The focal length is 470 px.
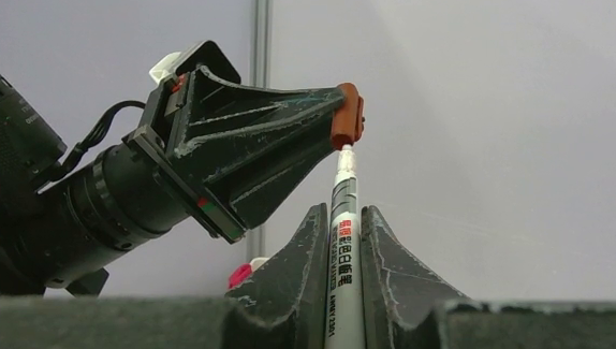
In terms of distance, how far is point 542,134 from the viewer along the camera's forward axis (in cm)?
66.2

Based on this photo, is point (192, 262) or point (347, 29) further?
point (192, 262)

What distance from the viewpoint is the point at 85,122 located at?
721 mm

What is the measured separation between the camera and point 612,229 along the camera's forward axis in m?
0.623

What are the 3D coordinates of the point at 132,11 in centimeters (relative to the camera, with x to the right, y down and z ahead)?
(-27.1, -25.4, 74.0)

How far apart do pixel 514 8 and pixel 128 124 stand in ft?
2.070

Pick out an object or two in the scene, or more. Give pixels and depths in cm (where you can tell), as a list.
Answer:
- cap [347,117]: 21.3 cm
- marker [342,273]

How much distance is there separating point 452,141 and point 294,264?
2.307 ft

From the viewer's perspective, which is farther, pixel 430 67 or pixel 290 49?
pixel 290 49

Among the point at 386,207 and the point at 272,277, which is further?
the point at 386,207

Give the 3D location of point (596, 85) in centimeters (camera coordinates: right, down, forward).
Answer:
(40.3, -12.4, 60.8)

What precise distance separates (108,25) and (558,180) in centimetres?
71.2

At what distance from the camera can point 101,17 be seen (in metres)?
0.706

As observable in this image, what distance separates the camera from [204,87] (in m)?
0.282

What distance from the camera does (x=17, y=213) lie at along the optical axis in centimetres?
26.6

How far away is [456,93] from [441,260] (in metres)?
0.288

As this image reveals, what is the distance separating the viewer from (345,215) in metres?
0.133

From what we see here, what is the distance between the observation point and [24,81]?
64.6 cm
